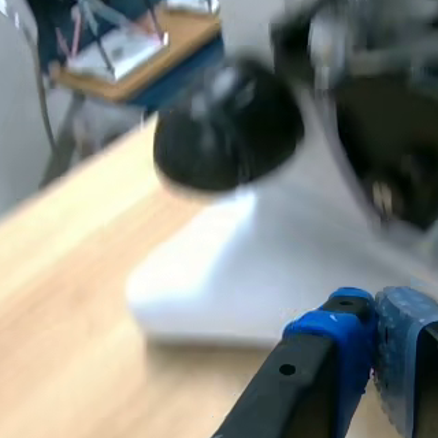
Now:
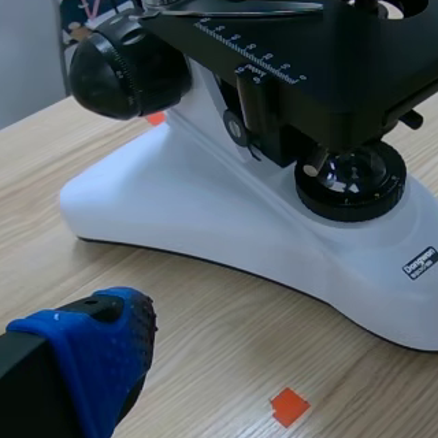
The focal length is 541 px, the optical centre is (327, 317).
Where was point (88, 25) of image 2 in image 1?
[70, 66]
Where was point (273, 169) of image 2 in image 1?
[410, 238]
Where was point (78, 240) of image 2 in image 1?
[147, 341]
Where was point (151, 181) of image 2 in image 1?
[249, 264]
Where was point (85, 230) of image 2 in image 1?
[164, 331]
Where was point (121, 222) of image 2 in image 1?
[213, 318]
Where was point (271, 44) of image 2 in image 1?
out of view
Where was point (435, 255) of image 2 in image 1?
out of view
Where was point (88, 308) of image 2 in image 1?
on the gripper
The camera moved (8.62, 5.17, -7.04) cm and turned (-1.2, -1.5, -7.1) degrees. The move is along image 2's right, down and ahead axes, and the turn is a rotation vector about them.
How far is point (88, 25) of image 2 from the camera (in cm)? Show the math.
In image 1: (70, 66)
Lens distortion: too large to triangulate
Depth ≈ 114.5 cm
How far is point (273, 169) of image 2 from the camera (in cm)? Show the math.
In image 1: (410, 238)
Lens distortion: small
Without the rotation = (410, 238) rotated by (1.2, 1.5, 7.1) degrees = (435, 238)
Parallax in x = 435 − 273 = 162 px
Pixels from centre = 435 − 327 = 108 px
Depth = (focal length × move right − pixels from centre × move ahead) / parallax = (541 × 8.62 − 108 × (-7.04)) / 162 = (4663.42 − (-760.32)) / 162 = 5423.74 / 162 = 33.5 cm
